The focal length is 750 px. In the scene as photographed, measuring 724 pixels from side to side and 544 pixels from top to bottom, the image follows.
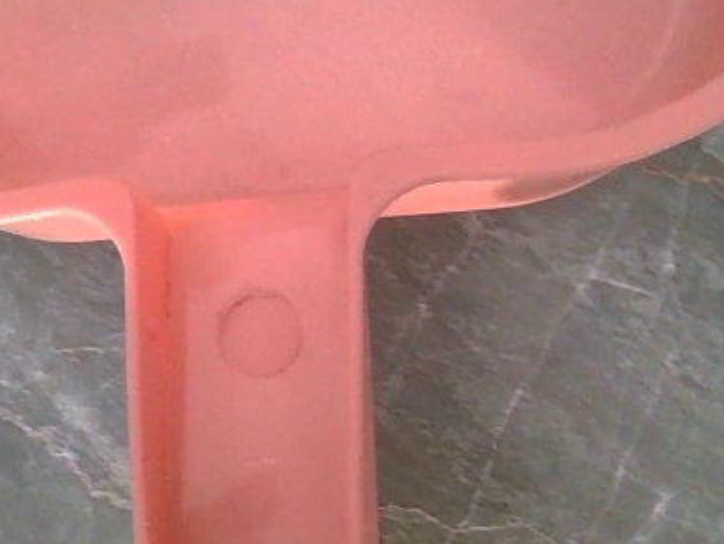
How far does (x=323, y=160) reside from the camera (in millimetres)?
114

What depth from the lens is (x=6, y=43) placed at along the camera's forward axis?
0.385ft

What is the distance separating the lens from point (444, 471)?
0.385 feet

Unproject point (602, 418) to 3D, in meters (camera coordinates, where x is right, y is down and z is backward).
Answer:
(0.036, 0.022, -0.117)

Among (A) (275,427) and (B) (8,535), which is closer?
(A) (275,427)

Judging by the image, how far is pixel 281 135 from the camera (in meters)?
0.12

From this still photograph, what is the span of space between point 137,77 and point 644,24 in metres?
0.07

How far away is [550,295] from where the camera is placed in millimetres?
118

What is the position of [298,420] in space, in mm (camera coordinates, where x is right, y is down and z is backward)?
(-7, 16, -82)

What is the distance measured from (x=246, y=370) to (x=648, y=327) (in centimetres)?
6.5

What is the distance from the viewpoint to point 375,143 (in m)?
0.11

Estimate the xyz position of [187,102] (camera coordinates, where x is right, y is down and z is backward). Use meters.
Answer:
(-0.027, -0.026, -0.116)

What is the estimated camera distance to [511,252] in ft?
0.39

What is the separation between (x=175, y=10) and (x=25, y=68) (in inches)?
1.01

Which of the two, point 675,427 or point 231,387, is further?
point 675,427

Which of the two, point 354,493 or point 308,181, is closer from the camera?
point 354,493

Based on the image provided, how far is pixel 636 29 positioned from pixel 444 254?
4.1 centimetres

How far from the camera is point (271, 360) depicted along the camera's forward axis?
84 millimetres

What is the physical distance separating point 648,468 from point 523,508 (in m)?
0.02

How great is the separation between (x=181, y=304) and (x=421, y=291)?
4.4 centimetres

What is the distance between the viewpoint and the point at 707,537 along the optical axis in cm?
11.6
